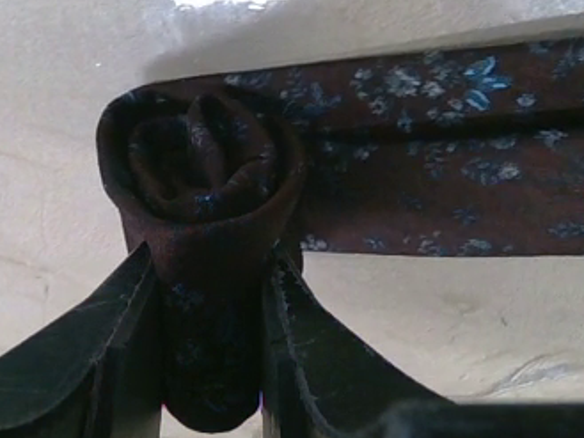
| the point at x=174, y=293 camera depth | 12.0 cm |
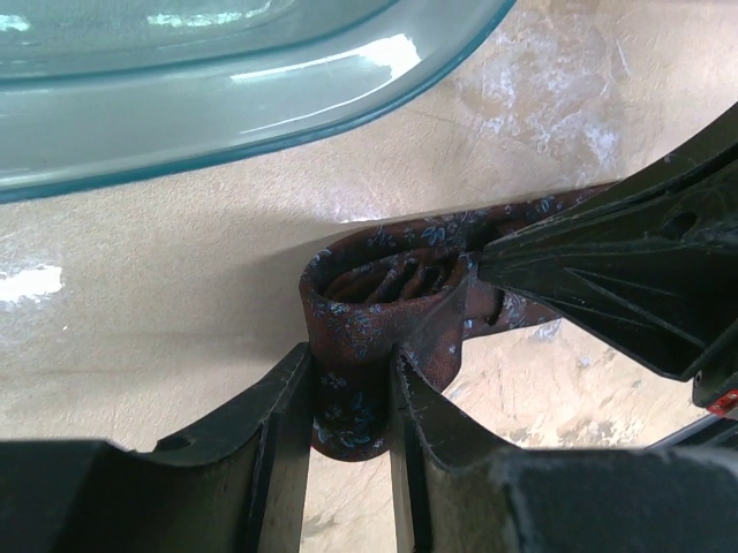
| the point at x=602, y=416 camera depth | 30.9 cm |
